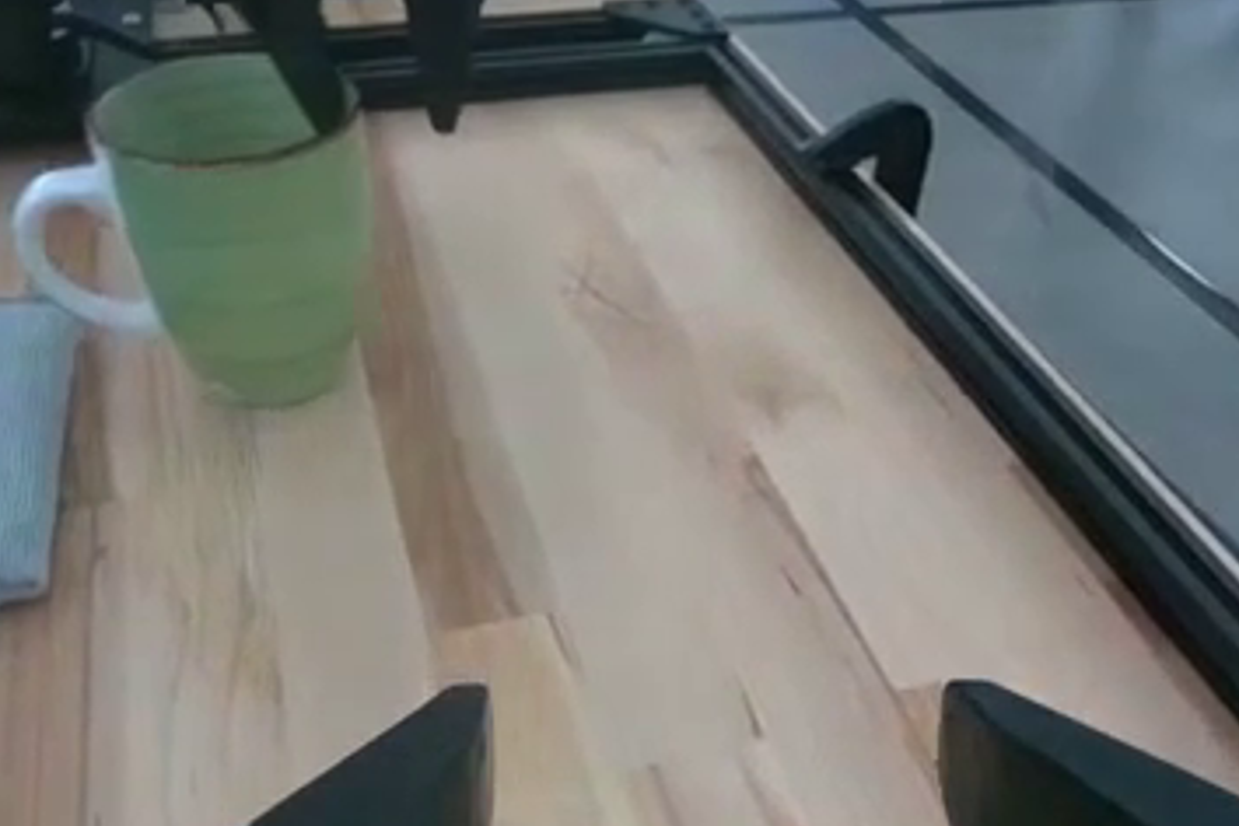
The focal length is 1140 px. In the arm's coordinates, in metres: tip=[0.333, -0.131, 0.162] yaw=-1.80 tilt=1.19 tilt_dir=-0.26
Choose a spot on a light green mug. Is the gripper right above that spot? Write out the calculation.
Light green mug: at (229, 187)
Spot straight below the gripper: below the picture
Error right in the picture: about -0.124 m
Error up in the picture: about 0.262 m
Picture right, in the arm's axes = (cos(yaw), sin(yaw)) = (cos(-1.80), sin(-1.80)) = (-0.227, -0.974)
Picture up, in the arm's axes = (-sin(yaw), cos(yaw)) = (0.974, -0.227)
Move = error right * picture right + error up * picture up = -0.124 * (-0.227, -0.974) + 0.262 * (0.974, -0.227) = (0.283, 0.061) m
Goal = tip + move = (0.333, -0.131) + (0.283, 0.061) = (0.616, -0.070) m
Length of the move = sqrt(0.283^2 + 0.061^2) = 0.289 m
Lined up (within 0.02 m)? 0.289 >= 0.02, so no
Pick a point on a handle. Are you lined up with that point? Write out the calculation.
Handle: at (71, 187)
Spot straight below the gripper: below the picture
Error right in the picture: about -0.182 m
Error up in the picture: about 0.281 m
Picture right, in the arm's axes = (cos(yaw), sin(yaw)) = (cos(-1.80), sin(-1.80)) = (-0.227, -0.974)
Picture up, in the arm's axes = (-sin(yaw), cos(yaw)) = (0.974, -0.227)
Move = error right * picture right + error up * picture up = -0.182 * (-0.227, -0.974) + 0.281 * (0.974, -0.227) = (0.315, 0.113) m
Goal = tip + move = (0.333, -0.131) + (0.315, 0.113) = (0.648, -0.018) m
Length of the move = sqrt(0.315^2 + 0.113^2) = 0.335 m
Lined up (within 0.02 m)? 0.335 >= 0.02, so no
